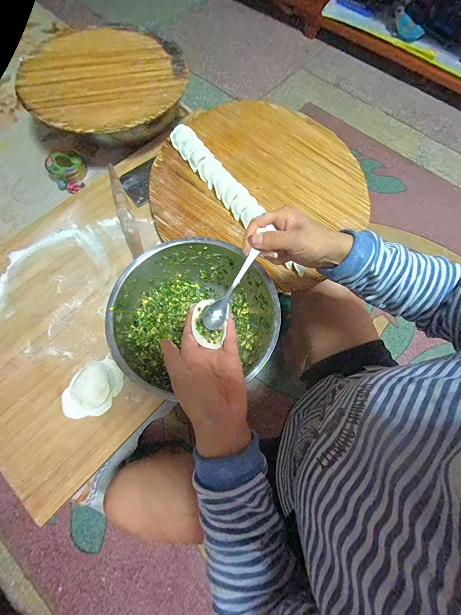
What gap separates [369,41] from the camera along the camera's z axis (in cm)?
146.4

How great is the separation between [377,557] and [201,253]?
1.334ft

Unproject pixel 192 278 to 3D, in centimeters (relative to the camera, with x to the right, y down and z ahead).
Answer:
(-7.0, -5.3, 49.7)

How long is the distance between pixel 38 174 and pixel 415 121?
1.792 metres

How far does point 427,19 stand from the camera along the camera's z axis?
146.9 centimetres

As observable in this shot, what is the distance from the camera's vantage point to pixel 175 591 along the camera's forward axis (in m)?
0.748

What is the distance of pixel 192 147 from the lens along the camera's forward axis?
0.570 m

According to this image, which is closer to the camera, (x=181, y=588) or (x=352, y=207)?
(x=352, y=207)

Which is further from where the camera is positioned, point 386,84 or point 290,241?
point 386,84

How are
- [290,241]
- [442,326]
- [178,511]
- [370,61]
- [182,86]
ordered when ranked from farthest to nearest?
[370,61], [182,86], [178,511], [442,326], [290,241]

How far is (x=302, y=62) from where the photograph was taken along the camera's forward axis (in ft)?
4.783

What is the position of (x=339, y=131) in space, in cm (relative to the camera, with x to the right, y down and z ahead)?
(56.2, -90.4, 139.1)

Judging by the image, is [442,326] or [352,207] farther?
[352,207]

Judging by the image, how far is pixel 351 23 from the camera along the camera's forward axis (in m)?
1.499

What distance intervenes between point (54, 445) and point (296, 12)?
238.8cm

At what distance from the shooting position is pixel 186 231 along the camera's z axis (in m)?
0.530

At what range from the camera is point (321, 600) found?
0.629 ft

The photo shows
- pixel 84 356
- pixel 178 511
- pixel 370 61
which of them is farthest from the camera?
pixel 370 61

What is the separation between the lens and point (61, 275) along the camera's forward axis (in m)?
0.516

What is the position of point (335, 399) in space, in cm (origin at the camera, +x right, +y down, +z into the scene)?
(12.2, 10.7, 31.4)

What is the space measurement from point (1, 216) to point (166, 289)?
16.89 inches

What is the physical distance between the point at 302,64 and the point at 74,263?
168.7cm

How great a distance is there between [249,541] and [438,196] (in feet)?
5.101
